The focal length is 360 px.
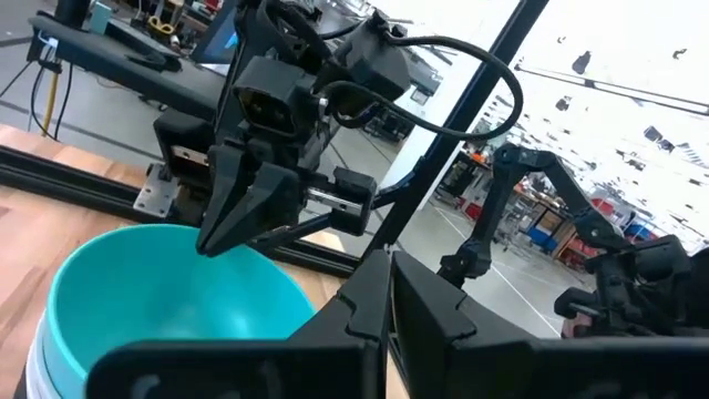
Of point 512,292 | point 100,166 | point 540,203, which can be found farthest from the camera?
point 540,203

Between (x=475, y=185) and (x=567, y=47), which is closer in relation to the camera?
(x=567, y=47)

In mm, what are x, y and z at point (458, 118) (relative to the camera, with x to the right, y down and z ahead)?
(181, -153, 646)

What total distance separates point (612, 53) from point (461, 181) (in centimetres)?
249.1

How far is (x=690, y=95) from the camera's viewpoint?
343.7 cm

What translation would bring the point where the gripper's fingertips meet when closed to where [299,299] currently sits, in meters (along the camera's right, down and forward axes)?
(-0.053, 0.052, 0.153)

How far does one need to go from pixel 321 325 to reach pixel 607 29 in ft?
17.09

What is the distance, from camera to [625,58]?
3.87m

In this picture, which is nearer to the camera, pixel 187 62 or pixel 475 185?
pixel 187 62

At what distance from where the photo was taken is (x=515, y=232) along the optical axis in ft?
19.22

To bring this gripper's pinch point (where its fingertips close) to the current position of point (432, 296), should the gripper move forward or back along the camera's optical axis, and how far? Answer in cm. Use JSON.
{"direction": "back", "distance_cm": 3.5}

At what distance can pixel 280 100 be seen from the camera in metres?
0.25

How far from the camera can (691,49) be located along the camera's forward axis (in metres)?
3.40

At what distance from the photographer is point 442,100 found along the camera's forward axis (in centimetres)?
419.7

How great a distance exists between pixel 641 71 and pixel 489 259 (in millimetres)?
4243

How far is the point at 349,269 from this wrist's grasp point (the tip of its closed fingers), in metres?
0.65

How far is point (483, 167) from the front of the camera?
18.282 feet

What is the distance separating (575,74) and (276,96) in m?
5.11

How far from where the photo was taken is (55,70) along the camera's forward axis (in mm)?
815

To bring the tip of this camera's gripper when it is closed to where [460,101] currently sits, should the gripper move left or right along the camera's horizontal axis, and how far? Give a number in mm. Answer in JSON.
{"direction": "right", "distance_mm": 175}

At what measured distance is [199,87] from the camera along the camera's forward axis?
864mm

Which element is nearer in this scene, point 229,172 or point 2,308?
point 229,172

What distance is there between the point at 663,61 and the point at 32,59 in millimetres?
4869

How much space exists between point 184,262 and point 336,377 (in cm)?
26.2

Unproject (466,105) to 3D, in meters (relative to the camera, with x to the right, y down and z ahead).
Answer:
(0.195, -0.173, 0.639)

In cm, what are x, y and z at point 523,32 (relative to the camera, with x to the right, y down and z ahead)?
(28.0, -28.8, 60.2)

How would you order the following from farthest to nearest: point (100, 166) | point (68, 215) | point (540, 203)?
point (540, 203)
point (100, 166)
point (68, 215)
